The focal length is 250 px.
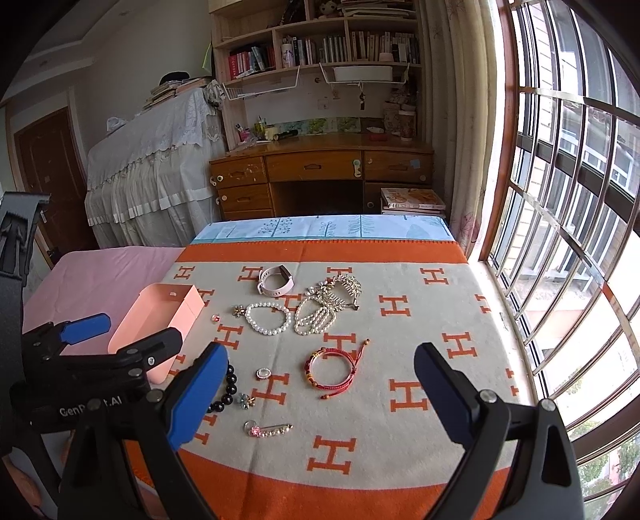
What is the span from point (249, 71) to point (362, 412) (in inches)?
66.35

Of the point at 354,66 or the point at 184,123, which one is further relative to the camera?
the point at 184,123

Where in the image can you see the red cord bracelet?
[330, 370]

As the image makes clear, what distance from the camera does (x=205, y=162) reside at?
1.24 m

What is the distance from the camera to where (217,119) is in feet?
4.00

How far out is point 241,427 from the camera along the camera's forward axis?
243 millimetres

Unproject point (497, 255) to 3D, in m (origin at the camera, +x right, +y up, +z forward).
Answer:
(0.775, 0.087, 0.869)

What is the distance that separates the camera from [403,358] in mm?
299

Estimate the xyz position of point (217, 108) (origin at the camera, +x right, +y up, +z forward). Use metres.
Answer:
(-0.648, 1.043, 1.162)

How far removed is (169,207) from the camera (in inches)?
49.36

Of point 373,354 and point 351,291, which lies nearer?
point 373,354

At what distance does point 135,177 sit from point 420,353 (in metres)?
1.83

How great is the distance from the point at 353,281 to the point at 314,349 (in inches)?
5.80

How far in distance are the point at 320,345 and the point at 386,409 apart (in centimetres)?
12.8

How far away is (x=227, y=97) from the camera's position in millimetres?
1082

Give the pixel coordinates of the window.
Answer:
(568,200)

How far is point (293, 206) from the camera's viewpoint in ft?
4.93

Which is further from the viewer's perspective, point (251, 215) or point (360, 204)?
point (360, 204)

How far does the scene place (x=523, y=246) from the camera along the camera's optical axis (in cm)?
66.0
